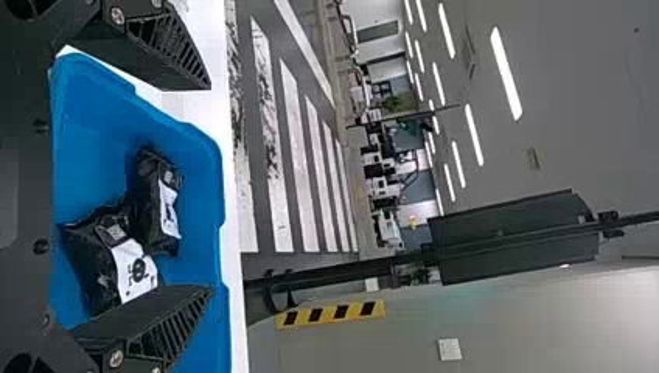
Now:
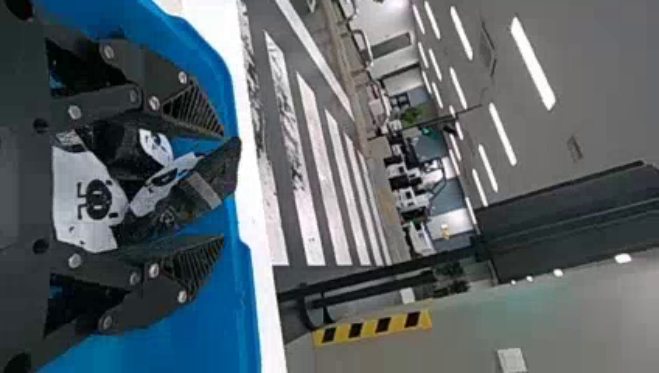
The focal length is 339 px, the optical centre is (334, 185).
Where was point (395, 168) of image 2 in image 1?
[370, 157]
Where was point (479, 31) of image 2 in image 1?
[462, 33]
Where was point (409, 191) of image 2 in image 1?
[382, 181]
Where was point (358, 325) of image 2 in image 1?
[318, 310]
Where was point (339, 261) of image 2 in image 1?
[307, 248]
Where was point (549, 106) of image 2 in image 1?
[516, 117]
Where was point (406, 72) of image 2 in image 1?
[391, 60]
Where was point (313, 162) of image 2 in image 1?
[289, 151]
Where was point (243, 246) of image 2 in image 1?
[224, 288]
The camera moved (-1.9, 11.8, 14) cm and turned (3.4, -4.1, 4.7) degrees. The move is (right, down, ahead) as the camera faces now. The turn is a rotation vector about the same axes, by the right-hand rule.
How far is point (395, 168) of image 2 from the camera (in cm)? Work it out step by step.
Match in image 1: (370, 157)
Lens distortion: small
Corrected for the turn = (370, 157) rotated by (-3.4, 4.1, -4.7) degrees = (393, 173)
Shift in y = 173 - 168 = 5 px, too small to triangulate
Estimated depth: about 967.5 cm
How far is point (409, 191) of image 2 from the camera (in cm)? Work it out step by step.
Match in image 1: (382, 181)
Lens distortion: small
Corrected for the turn = (382, 181) rotated by (-3.4, 4.1, -4.7) degrees = (407, 196)
Shift in y = 196 - 191 = 5 px, too small to triangulate
Estimated depth: about 961.6 cm
